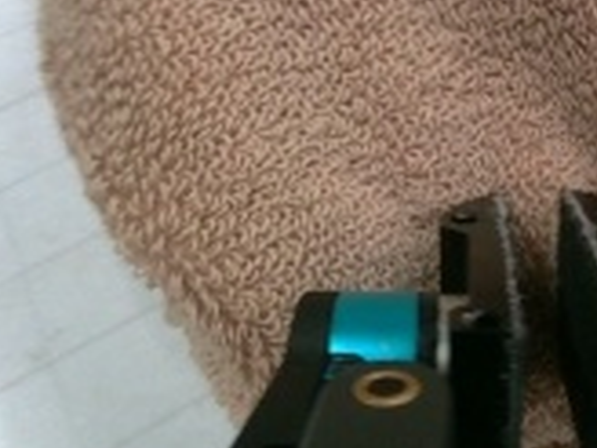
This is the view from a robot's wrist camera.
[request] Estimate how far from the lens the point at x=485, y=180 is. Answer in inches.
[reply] 4.9
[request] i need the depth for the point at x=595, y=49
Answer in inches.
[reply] 4.7
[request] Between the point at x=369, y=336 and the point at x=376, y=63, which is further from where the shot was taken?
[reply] point at x=376, y=63
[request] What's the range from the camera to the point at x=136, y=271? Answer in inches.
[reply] 5.3
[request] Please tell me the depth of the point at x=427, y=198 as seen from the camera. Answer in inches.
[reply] 4.9
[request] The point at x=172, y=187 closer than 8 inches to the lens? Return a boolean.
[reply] true
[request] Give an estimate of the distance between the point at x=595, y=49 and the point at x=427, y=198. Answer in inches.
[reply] 1.4
